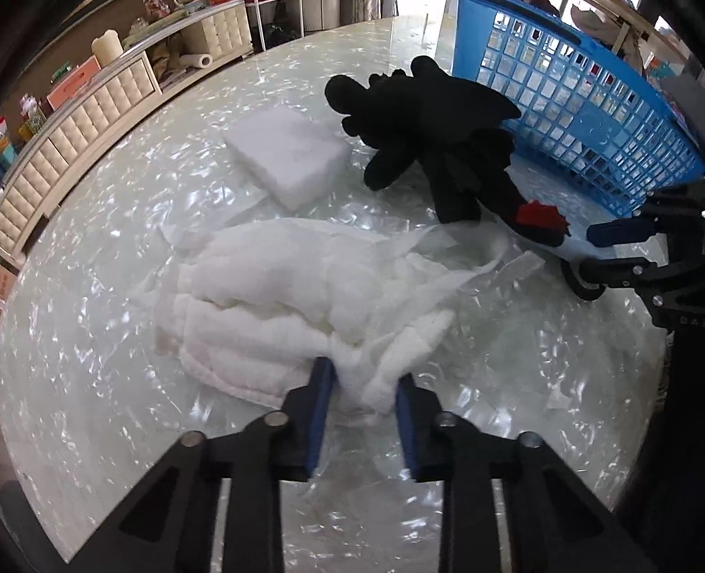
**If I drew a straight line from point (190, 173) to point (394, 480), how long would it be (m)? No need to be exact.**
0.24 metres

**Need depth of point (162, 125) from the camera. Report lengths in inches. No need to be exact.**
8 inches

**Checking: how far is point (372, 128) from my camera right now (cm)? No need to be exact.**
15 centimetres

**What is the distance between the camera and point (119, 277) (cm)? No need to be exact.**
14 centimetres

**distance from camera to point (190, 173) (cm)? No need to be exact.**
18 centimetres

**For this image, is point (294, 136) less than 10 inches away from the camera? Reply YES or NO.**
YES

